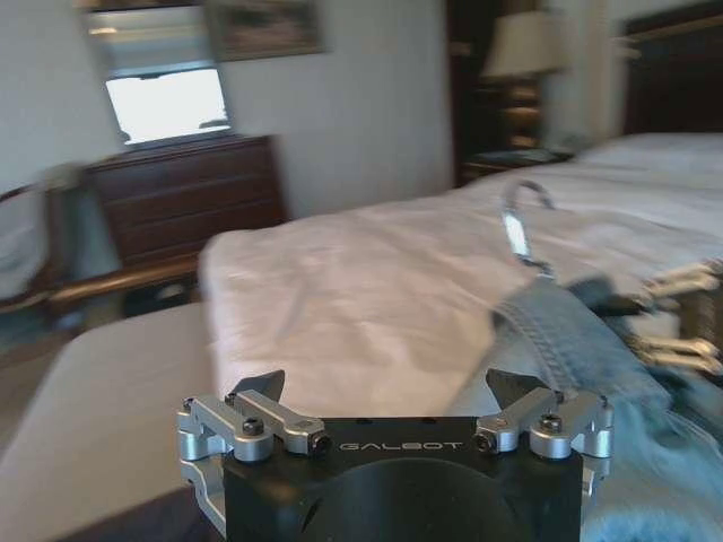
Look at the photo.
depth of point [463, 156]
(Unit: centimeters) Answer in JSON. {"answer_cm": 369.6}
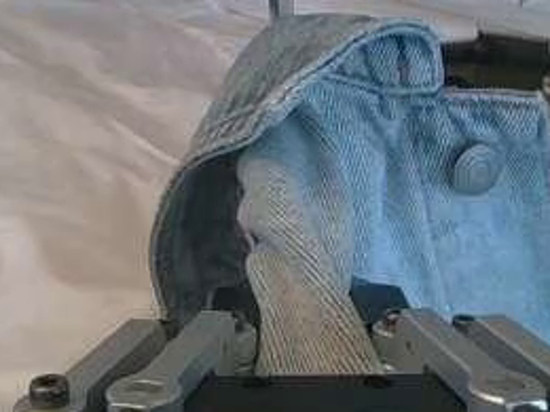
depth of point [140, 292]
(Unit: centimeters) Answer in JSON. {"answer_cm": 59.3}
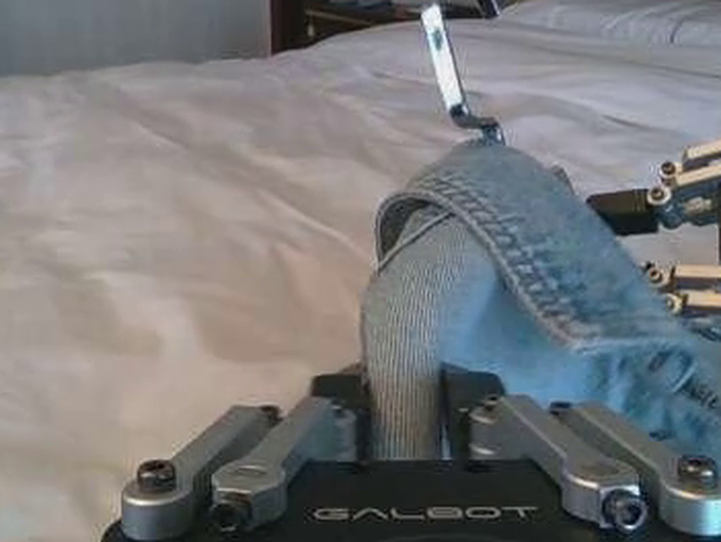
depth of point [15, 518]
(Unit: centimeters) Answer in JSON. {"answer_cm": 43.6}
